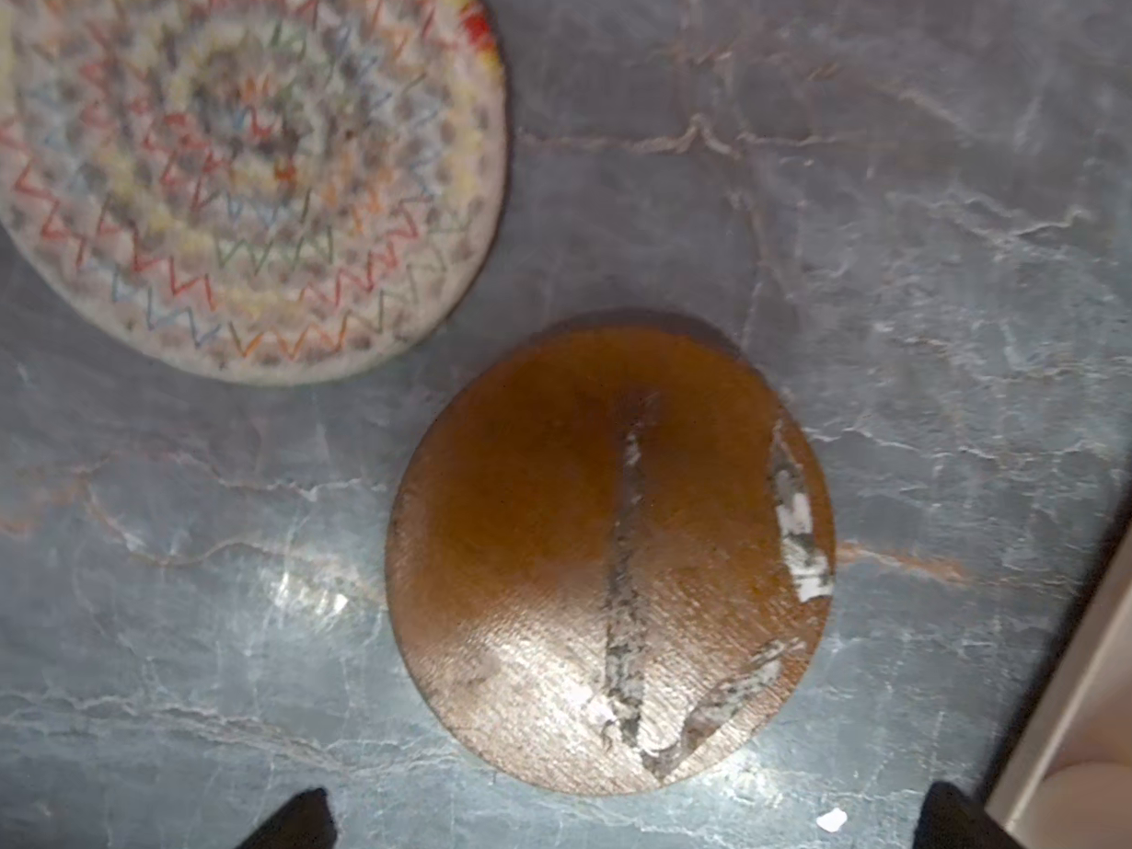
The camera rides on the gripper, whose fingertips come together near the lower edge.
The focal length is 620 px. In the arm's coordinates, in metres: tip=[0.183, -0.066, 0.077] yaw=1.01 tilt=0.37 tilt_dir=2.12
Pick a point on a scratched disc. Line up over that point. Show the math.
Scratched disc: pixel (560, 533)
Going straight down, the gripper lands at: (582, 650)
Offset right in the image: about -0.005 m
Offset up in the image: about 0.029 m
Image right, in the arm's axes = (cos(yaw), sin(yaw)) = (cos(1.01), sin(1.01)) = (0.532, 0.847)
Image up, in the arm's axes = (-sin(yaw), cos(yaw)) = (-0.847, 0.532)
Move = offset right * image right + offset up * image up = -0.005 * (0.532, 0.847) + 0.029 * (-0.847, 0.532) = (-0.027, 0.011) m
Goal = tip + move = (0.183, -0.066) + (-0.027, 0.011) = (0.156, -0.055) m
Distance to move = sqrt((-0.027)^2 + 0.011^2) = 0.029 m
Already lined up (within 0.02 m)? 0.029 >= 0.02, so no
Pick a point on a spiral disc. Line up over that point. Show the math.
Spiral disc: pixel (226, 139)
Going straight down, the gripper lands at: (582, 650)
Offset right in the image: about -0.073 m
Offset up in the image: about 0.110 m
Image right, in the arm's axes = (cos(yaw), sin(yaw)) = (cos(1.01), sin(1.01)) = (0.532, 0.847)
Image up, in the arm's axes = (-sin(yaw), cos(yaw)) = (-0.847, 0.532)
Move = offset right * image right + offset up * image up = -0.073 * (0.532, 0.847) + 0.110 * (-0.847, 0.532) = (-0.132, -0.003) m
Goal = tip + move = (0.183, -0.066) + (-0.132, -0.003) = (0.051, -0.069) m
Distance to move = sqrt((-0.132)^2 + (-0.003)^2) = 0.132 m
Already lined up (within 0.02 m)? 0.132 >= 0.02, so no
